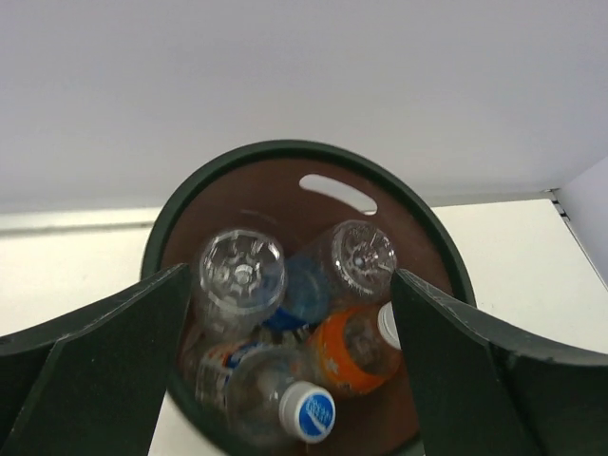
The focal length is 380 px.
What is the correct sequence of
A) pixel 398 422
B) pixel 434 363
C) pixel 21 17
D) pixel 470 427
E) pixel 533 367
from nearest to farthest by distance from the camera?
pixel 533 367
pixel 470 427
pixel 434 363
pixel 398 422
pixel 21 17

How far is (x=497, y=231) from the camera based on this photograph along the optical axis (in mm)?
629

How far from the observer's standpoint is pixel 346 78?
359 mm

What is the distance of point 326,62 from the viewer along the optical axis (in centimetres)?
33.6

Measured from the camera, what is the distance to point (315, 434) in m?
0.19

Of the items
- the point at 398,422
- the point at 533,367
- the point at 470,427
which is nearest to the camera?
the point at 533,367

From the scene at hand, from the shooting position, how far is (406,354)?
131 millimetres

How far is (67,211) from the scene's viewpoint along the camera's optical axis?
0.43m

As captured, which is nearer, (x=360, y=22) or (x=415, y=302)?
(x=415, y=302)

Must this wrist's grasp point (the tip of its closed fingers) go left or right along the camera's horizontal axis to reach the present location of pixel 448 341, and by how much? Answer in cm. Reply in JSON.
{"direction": "right", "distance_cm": 4.2}

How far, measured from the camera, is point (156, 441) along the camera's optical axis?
35.1 cm

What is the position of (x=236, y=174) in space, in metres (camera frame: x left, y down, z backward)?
(0.042, -0.037, -0.236)

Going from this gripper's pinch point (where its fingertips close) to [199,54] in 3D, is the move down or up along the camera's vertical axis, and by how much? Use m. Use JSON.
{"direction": "up", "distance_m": 0.161}

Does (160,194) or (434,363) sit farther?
(160,194)

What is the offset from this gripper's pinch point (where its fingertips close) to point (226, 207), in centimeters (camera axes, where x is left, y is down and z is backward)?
(4.6, -3.4, -10.3)

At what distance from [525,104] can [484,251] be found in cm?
23.2

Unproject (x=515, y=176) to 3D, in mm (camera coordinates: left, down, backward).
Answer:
(-371, -97, -644)

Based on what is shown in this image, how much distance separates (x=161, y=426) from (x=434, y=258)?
30.2 cm

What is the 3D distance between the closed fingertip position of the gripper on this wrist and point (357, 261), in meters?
0.12

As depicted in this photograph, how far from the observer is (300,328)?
0.30 meters

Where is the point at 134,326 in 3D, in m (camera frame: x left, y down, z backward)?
(0.046, 0.026, -0.101)

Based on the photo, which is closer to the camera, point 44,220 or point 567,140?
point 44,220

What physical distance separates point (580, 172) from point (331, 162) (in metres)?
0.69

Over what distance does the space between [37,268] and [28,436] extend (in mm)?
405

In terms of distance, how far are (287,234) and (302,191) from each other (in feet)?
0.18

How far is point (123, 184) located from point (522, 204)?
26.23 inches

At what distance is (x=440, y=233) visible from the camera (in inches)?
9.81
